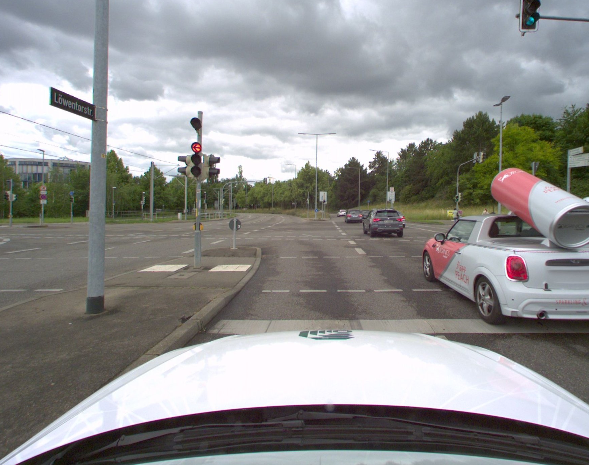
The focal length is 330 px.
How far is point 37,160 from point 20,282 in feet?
273

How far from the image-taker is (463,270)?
16.0ft

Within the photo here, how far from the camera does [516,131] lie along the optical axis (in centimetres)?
4286

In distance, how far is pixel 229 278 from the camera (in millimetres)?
7255

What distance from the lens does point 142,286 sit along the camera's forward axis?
21.6ft

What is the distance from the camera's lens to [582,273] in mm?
3329

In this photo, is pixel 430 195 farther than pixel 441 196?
Yes

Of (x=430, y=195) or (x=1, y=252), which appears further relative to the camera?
(x=430, y=195)

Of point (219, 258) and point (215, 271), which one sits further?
point (219, 258)

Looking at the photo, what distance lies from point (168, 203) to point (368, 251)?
69.3 meters

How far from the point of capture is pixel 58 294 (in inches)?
232

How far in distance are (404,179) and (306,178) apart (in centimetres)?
2558

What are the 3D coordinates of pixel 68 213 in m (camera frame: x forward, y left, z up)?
(50.72, 32.70, 2.94)

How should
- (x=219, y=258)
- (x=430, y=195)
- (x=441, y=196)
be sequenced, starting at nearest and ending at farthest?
(x=219, y=258), (x=441, y=196), (x=430, y=195)

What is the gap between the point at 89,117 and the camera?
4.38m

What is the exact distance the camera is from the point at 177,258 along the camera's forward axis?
1020 centimetres

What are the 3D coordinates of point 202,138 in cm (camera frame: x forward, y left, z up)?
(824, 227, 234)

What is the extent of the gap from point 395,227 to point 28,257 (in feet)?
47.5

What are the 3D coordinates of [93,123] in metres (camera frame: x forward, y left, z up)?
(4.46, 2.63, 1.43)

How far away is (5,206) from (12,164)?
107ft

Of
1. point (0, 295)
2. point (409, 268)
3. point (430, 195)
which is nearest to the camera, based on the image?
point (0, 295)

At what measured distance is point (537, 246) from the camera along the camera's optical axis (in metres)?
3.72

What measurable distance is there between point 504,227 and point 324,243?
9.65 m
